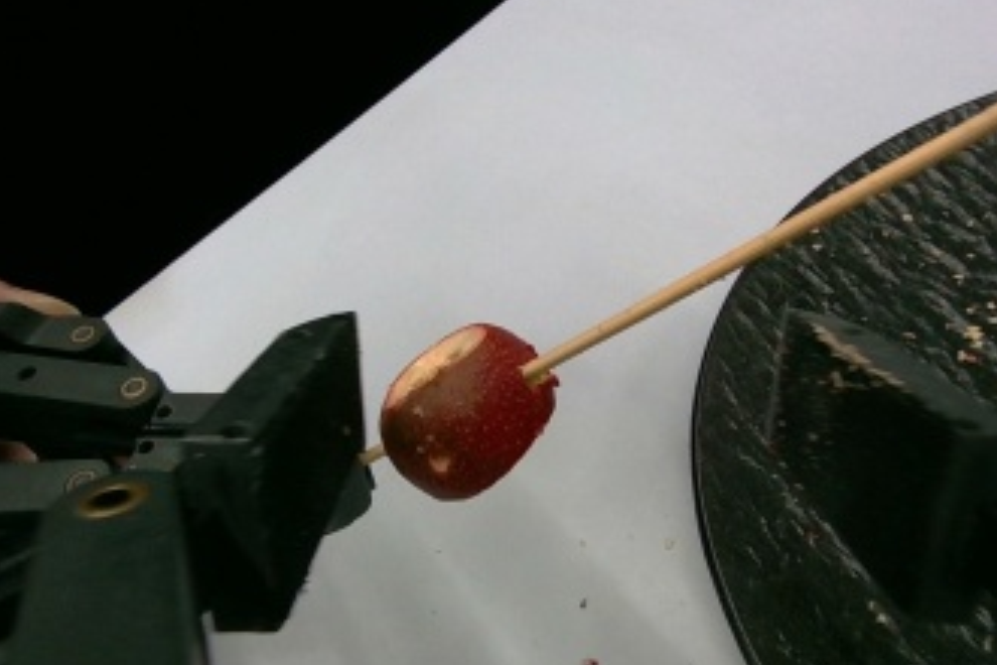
| measured depth of the fruit (inches) | 3.9 |
| Distance (the round black textured plate seen at [995, 264], the fruit seen at [466, 415]) (inches) | 5.7 |
| width across the fruit (inches) | 1.1 |
